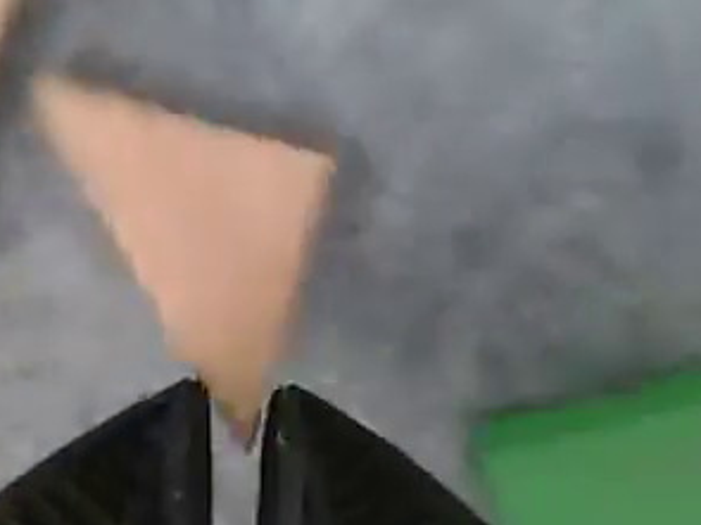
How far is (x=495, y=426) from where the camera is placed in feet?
0.46

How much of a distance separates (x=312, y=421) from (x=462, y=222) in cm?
3.1

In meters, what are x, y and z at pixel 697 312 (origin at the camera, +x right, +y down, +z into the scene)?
(0.043, 0.006, 0.137)

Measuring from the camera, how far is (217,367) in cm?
13.4

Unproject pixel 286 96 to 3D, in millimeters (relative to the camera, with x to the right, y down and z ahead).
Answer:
(-7, -19, 121)

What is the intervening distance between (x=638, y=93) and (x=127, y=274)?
6.4 centimetres

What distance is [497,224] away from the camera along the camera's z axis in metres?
0.13

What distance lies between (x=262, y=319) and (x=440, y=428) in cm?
3.0

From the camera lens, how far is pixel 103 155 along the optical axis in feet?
0.40

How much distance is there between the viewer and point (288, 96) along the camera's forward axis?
0.12 meters

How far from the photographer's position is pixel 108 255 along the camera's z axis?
130 mm

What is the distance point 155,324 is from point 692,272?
67 millimetres

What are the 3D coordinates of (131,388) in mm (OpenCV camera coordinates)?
(-29, 16, 139)

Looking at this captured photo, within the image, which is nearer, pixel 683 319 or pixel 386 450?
pixel 386 450

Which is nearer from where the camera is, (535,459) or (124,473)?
(124,473)

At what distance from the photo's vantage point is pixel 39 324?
0.13 meters

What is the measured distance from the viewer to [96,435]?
113 mm

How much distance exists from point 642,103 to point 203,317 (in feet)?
0.19

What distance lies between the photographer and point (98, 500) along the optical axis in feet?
0.34

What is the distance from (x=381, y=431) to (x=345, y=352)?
13mm
